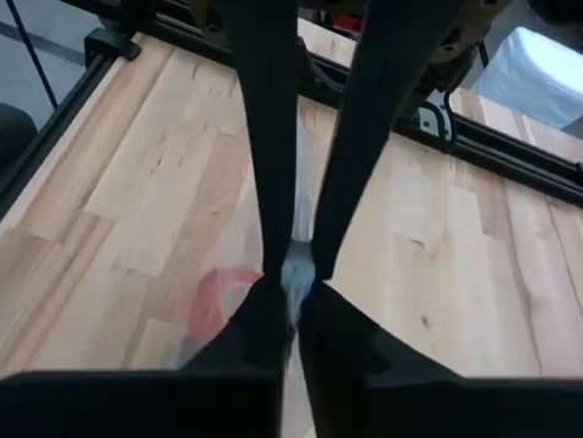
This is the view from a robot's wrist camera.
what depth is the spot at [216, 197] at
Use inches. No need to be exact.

Approximately 16 in.

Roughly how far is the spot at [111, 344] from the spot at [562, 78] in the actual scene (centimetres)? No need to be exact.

Approximately 181 cm.

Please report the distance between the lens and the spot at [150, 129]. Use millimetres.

Approximately 410 mm.

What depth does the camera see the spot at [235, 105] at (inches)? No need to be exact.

Approximately 19 in.

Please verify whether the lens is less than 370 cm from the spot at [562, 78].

Yes.

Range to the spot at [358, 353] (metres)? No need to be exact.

Approximately 0.06 m.

